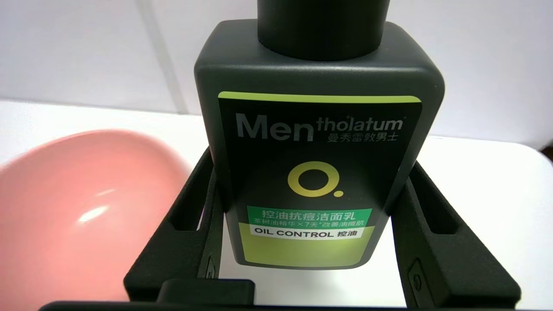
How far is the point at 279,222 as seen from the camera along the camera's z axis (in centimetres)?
10.2

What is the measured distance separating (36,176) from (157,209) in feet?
0.300

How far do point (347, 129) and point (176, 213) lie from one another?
0.184 ft

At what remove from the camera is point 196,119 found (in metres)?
0.332

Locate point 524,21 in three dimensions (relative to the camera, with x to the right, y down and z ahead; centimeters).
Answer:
(18.4, -10.2, 20.9)

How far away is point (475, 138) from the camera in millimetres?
311

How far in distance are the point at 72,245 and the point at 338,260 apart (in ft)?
0.754

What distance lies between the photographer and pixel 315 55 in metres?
0.066

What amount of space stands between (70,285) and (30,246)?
4.2 centimetres

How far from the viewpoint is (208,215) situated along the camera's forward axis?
0.276 ft

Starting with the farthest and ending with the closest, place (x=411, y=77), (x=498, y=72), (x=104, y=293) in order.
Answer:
1. (x=498, y=72)
2. (x=104, y=293)
3. (x=411, y=77)

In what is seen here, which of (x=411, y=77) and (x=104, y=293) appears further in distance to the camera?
(x=104, y=293)

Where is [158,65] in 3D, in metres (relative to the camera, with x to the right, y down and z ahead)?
(-0.120, -0.092, 0.278)

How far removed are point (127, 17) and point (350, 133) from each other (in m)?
0.251

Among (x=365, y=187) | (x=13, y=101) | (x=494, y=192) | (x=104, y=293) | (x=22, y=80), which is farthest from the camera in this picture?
(x=13, y=101)

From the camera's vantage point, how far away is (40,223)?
0.712 ft

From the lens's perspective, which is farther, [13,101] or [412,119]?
[13,101]

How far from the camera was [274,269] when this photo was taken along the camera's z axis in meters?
0.229

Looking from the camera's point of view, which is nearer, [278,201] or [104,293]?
[278,201]

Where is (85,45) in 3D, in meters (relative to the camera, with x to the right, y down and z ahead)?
(-0.188, -0.109, 0.270)

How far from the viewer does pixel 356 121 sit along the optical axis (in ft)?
0.237

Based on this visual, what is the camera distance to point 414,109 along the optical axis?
7.0cm

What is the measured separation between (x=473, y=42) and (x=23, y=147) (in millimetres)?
458
